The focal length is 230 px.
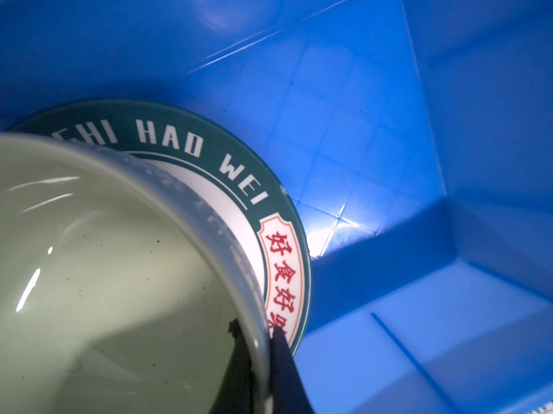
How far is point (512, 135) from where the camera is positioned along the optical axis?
14.2 cm

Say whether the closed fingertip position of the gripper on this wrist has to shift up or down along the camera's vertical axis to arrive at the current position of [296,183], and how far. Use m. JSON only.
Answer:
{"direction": "up", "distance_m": 0.068}

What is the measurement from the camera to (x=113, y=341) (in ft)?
0.418

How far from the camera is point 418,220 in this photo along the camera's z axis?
0.667ft

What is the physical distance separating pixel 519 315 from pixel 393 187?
0.347ft

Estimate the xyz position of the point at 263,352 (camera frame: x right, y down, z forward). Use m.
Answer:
(-0.004, 0.041, 0.070)

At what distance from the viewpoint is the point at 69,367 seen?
0.388ft

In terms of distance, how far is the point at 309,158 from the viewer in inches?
6.96

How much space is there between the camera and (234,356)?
0.075m

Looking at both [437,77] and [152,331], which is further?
[437,77]

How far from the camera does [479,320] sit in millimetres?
166

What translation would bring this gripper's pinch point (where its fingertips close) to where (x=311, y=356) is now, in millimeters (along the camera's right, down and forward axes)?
(35, 59, 92)

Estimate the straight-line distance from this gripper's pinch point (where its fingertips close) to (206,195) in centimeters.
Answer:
8.0

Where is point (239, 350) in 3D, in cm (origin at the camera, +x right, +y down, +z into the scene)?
(-1.3, 4.5, 7.7)

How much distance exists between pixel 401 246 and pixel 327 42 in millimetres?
160

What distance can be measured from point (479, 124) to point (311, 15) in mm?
126

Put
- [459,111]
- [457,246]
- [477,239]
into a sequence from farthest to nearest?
[457,246], [477,239], [459,111]

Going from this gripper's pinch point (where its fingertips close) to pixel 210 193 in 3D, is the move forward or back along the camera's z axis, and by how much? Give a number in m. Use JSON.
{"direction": "forward", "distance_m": 0.043}

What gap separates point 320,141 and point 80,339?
0.190 meters

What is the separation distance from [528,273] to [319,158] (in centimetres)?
15.2

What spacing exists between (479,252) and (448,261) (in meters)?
0.027

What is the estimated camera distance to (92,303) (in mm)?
123

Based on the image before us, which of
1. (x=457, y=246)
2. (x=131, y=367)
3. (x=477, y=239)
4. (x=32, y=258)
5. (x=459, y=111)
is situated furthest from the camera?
(x=457, y=246)

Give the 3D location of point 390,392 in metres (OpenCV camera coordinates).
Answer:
(0.068, 0.105, 0.146)

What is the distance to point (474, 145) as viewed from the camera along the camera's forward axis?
0.540 feet

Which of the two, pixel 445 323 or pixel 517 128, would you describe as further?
pixel 445 323

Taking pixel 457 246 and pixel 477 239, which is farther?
pixel 457 246
